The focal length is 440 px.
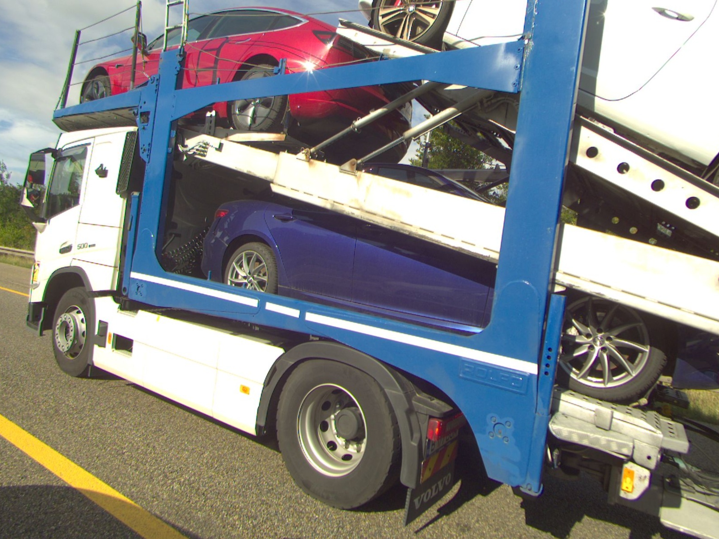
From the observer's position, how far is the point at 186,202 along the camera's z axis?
4.95m

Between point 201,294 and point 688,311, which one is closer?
point 688,311

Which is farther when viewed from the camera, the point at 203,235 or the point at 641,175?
the point at 203,235

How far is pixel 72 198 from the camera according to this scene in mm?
5645

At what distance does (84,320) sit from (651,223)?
5.82 m

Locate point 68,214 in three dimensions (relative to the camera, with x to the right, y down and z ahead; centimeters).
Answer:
(-330, -59, 520)

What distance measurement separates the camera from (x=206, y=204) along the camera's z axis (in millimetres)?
5237

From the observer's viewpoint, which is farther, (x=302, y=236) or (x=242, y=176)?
(x=242, y=176)

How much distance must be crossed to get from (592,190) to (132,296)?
4.53 metres

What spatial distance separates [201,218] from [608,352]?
4.38 meters

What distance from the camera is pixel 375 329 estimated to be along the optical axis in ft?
9.00

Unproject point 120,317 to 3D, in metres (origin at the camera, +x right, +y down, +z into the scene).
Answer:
(-2.36, 0.46, 4.47)

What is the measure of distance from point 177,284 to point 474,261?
9.12 feet

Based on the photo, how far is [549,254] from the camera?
2.24 metres

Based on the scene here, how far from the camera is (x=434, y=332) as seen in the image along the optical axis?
8.52 feet

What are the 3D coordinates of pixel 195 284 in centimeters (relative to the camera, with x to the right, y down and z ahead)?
(-180, 16, 497)

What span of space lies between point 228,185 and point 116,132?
4.09 feet

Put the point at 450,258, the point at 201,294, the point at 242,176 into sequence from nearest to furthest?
1. the point at 450,258
2. the point at 201,294
3. the point at 242,176

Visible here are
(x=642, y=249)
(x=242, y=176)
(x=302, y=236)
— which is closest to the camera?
(x=642, y=249)

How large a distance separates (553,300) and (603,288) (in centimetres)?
27

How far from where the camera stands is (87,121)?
5.38m

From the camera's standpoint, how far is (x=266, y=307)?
11.2ft

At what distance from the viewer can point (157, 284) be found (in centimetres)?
436
